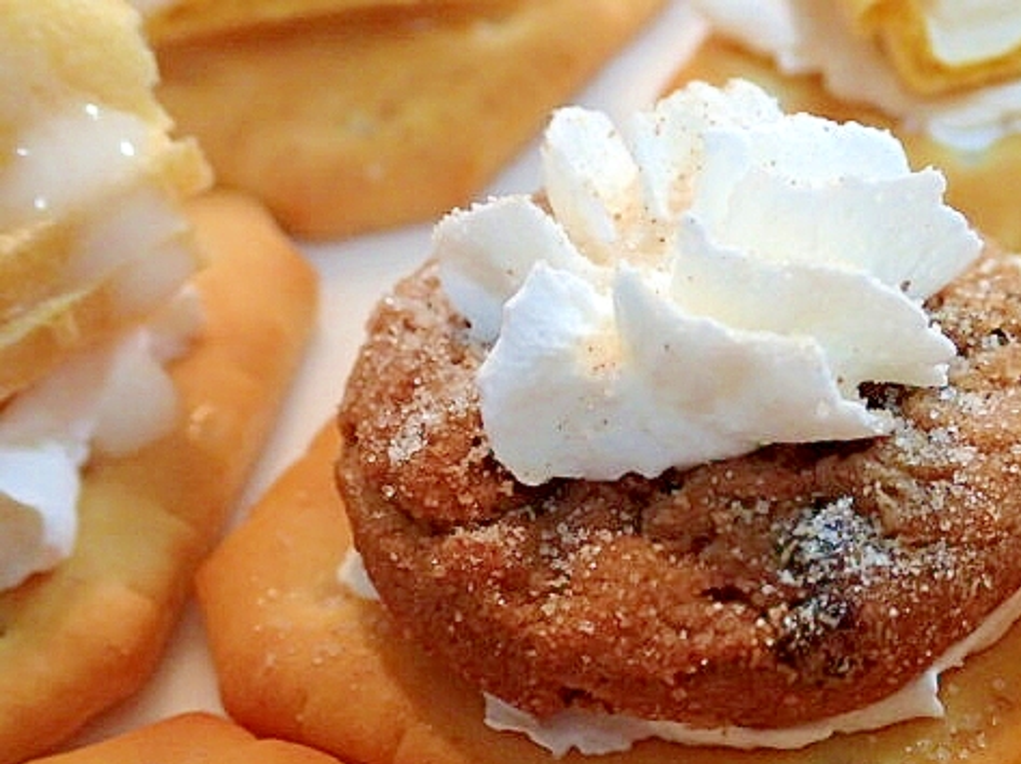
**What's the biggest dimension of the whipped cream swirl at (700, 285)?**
29 mm

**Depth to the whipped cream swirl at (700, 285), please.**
161 mm

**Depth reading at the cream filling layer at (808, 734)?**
166 mm

